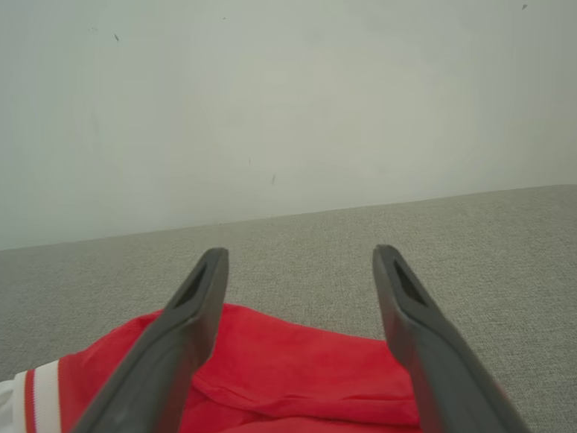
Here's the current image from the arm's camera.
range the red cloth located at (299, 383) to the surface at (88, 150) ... 59.0 cm.
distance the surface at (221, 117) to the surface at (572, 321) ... 51.9 cm.
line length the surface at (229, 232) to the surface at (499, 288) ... 29.6 cm.
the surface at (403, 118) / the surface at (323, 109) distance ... 12.0 cm.
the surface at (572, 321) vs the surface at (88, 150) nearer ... The surface at (572, 321).
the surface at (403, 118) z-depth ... 54.8 cm.
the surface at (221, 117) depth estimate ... 58.9 cm.
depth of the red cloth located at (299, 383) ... 20.2 cm.
